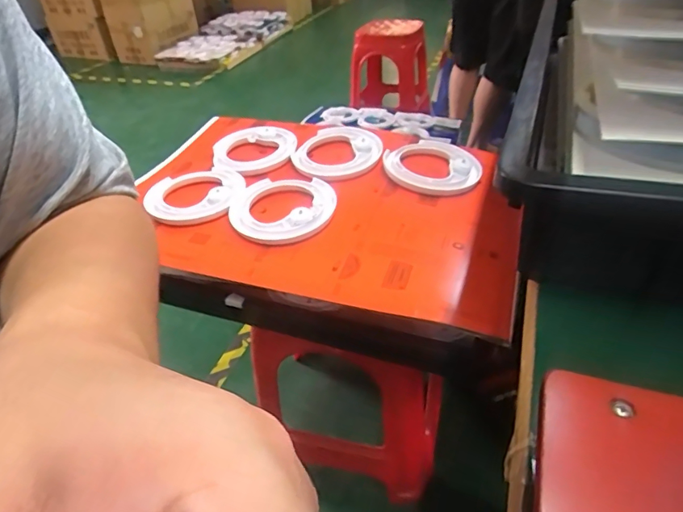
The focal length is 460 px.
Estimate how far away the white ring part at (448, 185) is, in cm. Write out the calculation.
Opposite edges: (383, 166), (482, 166)
Actual span ≈ 13.8 cm
Apparent span = 482 - 383 = 99 px
Distance from the camera = focal length * actual span / apparent span = 460 * 13.8 / 99 = 64.1 cm
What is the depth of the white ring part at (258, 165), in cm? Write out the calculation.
Opposite edges: (212, 161), (297, 140)
Actual span ≈ 13.9 cm
Apparent span = sqrt((297 - 212)^2 + (161 - 140)^2) = 88 px
Distance from the camera = focal length * actual span / apparent span = 460 * 13.9 / 88 = 72.7 cm
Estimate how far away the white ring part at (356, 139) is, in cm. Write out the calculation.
Opposite edges: (291, 155), (381, 155)
Actual span ≈ 13.5 cm
Apparent span = 381 - 291 = 90 px
Distance from the camera = focal length * actual span / apparent span = 460 * 13.5 / 90 = 69.0 cm
